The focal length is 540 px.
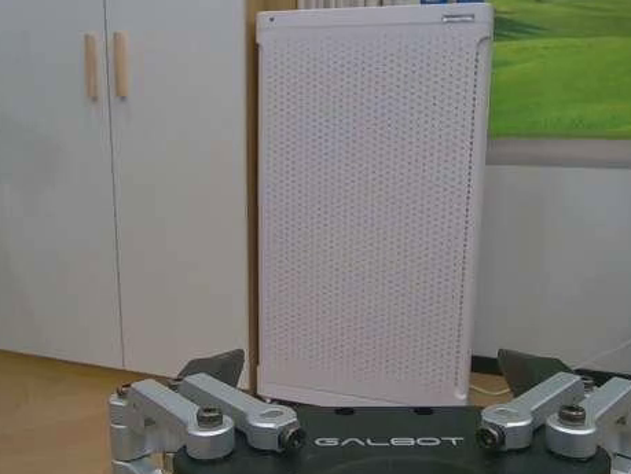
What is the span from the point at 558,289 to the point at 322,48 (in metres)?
1.035

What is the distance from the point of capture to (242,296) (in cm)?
145.4

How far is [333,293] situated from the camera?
1384mm

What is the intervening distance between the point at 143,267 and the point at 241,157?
43.3cm

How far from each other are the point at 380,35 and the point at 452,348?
2.499ft

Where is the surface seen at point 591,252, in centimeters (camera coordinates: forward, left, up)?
(161.0, -84.4, -4.6)

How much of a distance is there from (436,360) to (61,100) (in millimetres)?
1224

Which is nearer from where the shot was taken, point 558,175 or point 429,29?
point 429,29

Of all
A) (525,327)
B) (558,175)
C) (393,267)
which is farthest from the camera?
(525,327)

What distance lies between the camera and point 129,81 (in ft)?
4.744

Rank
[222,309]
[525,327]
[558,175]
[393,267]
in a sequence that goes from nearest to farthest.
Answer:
[393,267] → [222,309] → [558,175] → [525,327]

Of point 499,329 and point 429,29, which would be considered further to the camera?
point 499,329

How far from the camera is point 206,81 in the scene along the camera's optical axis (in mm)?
1380

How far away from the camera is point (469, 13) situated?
116.5cm

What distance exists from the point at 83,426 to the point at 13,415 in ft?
0.711

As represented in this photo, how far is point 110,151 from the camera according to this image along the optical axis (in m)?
1.503

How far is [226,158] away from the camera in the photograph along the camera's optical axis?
4.591 feet

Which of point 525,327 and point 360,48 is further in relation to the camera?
point 525,327

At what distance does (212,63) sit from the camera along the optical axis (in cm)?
136.6

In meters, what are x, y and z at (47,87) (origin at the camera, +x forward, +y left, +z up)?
(1.530, 0.740, 0.415)

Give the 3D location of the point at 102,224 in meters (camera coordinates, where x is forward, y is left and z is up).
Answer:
(1.553, 0.597, 0.035)

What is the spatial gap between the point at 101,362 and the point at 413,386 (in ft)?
3.043

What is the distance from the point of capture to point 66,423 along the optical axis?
1466 mm
